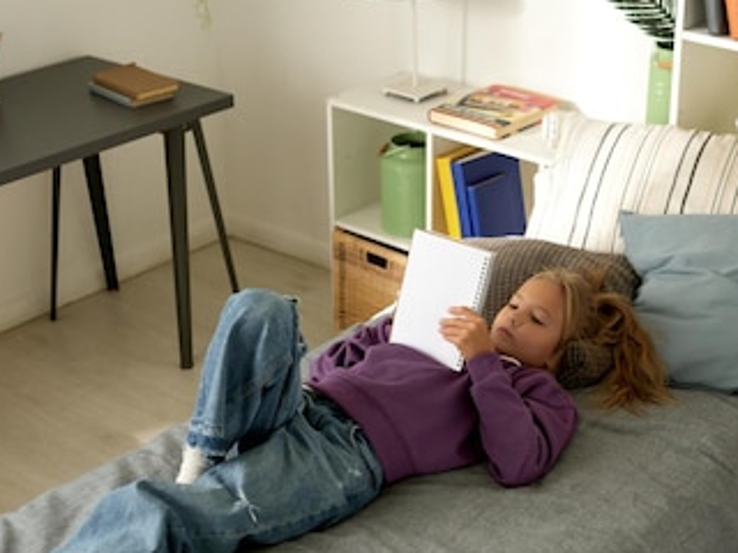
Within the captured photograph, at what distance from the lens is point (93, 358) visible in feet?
11.9

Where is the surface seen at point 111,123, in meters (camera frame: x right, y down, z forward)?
(-0.58, -0.35, 3.22)

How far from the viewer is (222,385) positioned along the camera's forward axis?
204cm

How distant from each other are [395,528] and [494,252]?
2.17 ft

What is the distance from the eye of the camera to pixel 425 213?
3462 mm

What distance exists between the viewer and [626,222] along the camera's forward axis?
262 cm

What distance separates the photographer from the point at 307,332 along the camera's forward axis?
370 centimetres

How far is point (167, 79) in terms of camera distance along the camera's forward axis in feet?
11.1

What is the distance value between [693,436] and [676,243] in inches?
16.3

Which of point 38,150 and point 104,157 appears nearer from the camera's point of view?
point 38,150

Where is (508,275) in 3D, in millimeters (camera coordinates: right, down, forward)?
(248, -2, 2493)

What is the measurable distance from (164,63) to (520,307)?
196 centimetres

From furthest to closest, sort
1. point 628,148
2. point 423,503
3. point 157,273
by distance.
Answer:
1. point 157,273
2. point 628,148
3. point 423,503

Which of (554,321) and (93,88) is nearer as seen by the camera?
(554,321)

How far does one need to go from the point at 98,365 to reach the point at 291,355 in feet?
5.32

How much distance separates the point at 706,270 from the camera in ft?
8.10

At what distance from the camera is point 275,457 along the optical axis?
207 cm

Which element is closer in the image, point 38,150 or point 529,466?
point 529,466

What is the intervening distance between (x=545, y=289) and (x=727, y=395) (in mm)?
369

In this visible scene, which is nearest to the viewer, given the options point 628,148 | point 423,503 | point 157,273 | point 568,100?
point 423,503

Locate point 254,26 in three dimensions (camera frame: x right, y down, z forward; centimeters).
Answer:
(-32, -71, 403)

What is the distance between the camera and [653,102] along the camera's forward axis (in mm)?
3067

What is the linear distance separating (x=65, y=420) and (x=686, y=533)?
1728mm
